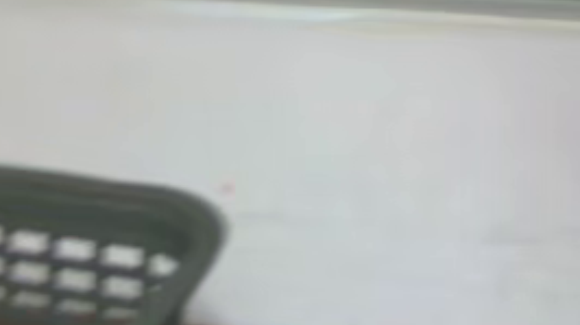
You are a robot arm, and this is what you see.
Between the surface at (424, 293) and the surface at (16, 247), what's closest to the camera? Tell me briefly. The closer one is the surface at (16, 247).
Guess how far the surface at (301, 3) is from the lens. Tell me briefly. It's roughly 26.2 in from the lens.
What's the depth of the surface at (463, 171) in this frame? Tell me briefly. It's 26.9 in away.
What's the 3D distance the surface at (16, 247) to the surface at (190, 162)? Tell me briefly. They're about 10.0 in apart.
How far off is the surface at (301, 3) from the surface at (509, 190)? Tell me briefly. 10.5 in or so.
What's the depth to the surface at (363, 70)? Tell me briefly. 26.2 in or so.
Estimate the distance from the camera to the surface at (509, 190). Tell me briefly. 26.9 in.
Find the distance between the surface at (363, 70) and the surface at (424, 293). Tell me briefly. Around 9.4 in, point to point.
